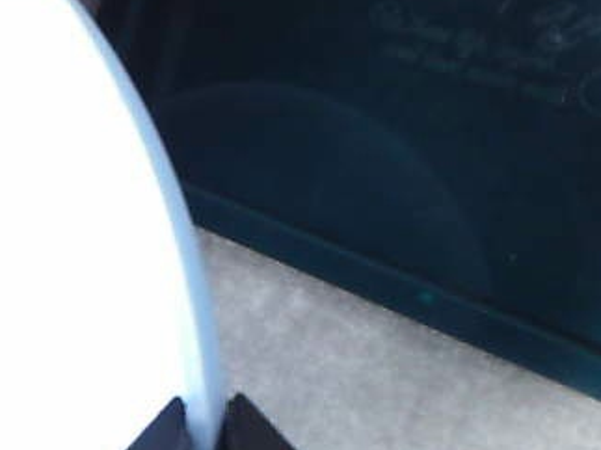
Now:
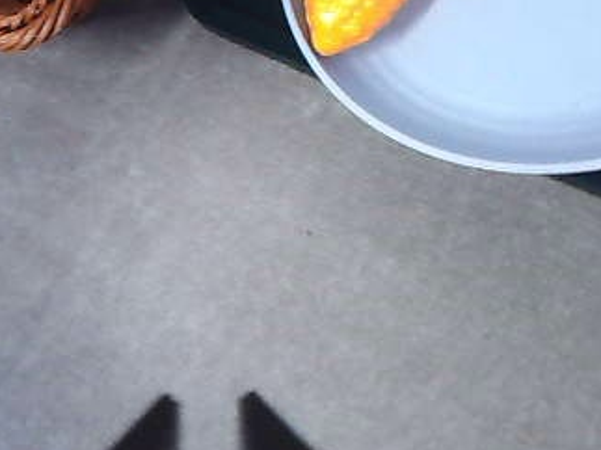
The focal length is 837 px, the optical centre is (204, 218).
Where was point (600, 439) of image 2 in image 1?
out of view
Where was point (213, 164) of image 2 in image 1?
hidden
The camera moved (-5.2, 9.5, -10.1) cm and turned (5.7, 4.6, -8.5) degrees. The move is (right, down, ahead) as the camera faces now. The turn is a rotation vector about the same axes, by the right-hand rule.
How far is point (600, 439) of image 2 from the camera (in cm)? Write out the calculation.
Same point in image 1: out of view, so can't triangulate
Depth ≈ 28.4 cm
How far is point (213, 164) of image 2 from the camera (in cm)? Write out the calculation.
Same point in image 1: hidden, so can't triangulate
Depth ≈ 35.6 cm
